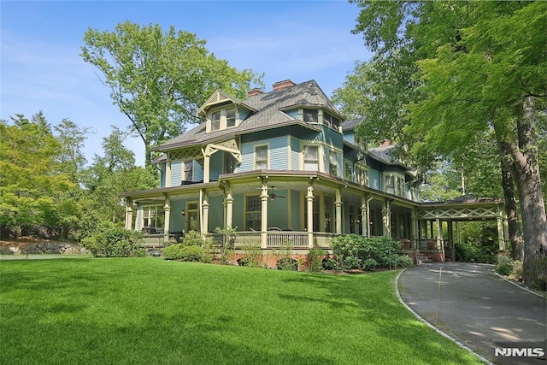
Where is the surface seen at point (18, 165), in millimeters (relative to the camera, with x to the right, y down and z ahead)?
(-17385, -1165, 24812)

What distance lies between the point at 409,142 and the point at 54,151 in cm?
2397

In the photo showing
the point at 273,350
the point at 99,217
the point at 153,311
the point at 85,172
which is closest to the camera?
the point at 273,350

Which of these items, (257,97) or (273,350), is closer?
(273,350)

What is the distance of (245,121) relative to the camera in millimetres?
21656

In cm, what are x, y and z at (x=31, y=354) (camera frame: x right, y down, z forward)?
(-272, 193, 409)

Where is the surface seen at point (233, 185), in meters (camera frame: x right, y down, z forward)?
(-1.94, 0.17, 17.73)

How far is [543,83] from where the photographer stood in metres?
7.16

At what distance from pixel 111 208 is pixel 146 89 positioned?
11.7 meters

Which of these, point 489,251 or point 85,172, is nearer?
point 489,251

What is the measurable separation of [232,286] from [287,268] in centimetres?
630

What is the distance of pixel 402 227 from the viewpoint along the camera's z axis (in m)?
29.7

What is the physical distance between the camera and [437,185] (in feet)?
152

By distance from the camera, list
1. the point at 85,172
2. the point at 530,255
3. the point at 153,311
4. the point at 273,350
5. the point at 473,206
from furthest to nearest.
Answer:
the point at 85,172 > the point at 473,206 > the point at 530,255 > the point at 153,311 > the point at 273,350

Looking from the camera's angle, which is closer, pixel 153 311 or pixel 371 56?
pixel 153 311

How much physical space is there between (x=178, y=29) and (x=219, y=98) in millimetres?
17393

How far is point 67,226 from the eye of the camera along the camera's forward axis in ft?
98.0

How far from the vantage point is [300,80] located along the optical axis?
2520cm

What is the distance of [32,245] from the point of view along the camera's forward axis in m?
25.2

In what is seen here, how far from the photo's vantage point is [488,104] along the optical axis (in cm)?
788

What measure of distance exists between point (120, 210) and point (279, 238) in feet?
74.4

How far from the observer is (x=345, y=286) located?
31.9ft

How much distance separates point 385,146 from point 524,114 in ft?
70.8
